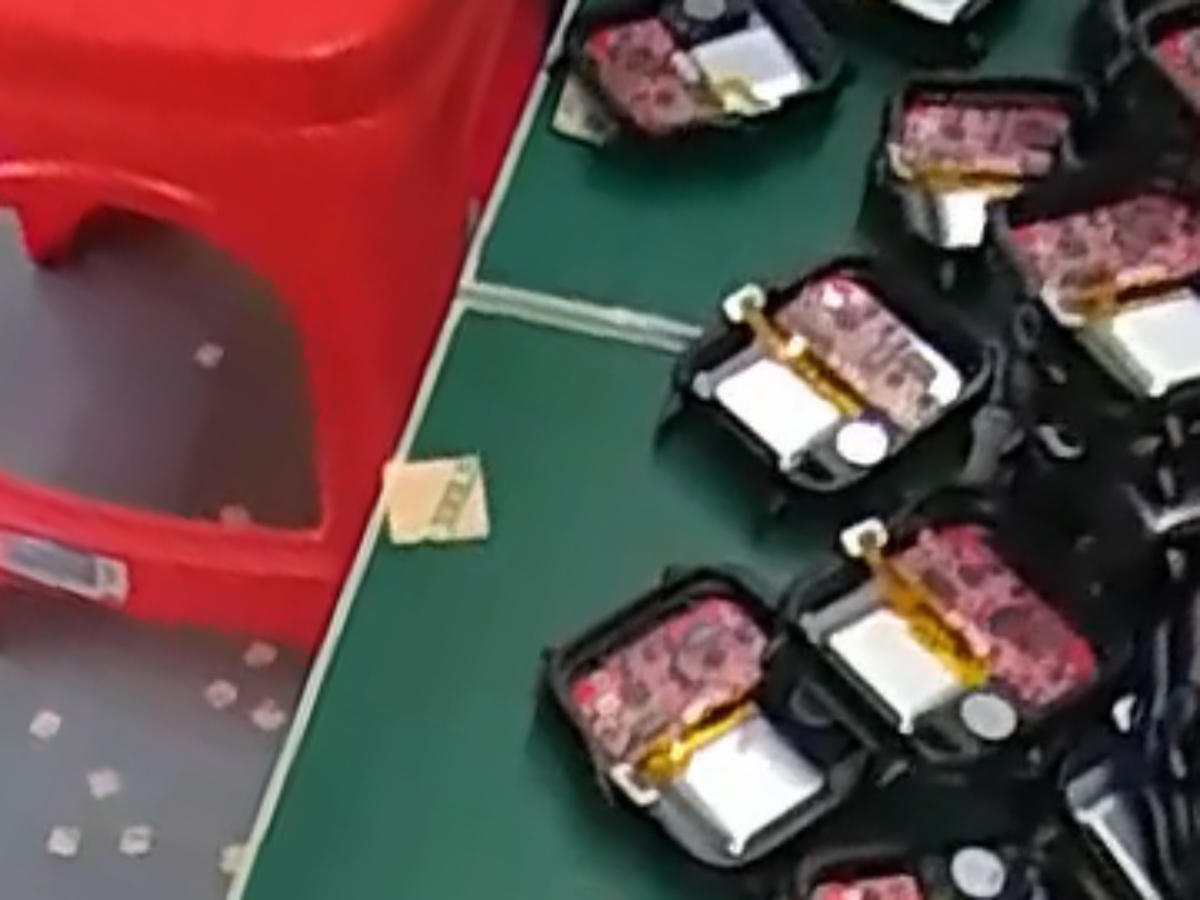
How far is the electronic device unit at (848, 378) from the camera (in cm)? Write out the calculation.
Edges: (728, 295), (935, 434)
Physical span ≈ 3.9 cm
Span in the image = √((935 − 728)² + (434 − 295)²) = 249 px
Focal length ≈ 2060 px
Distance = focal length × physical span ÷ span in the image = 2060 × 3.9 ÷ 249 = 32.3 cm
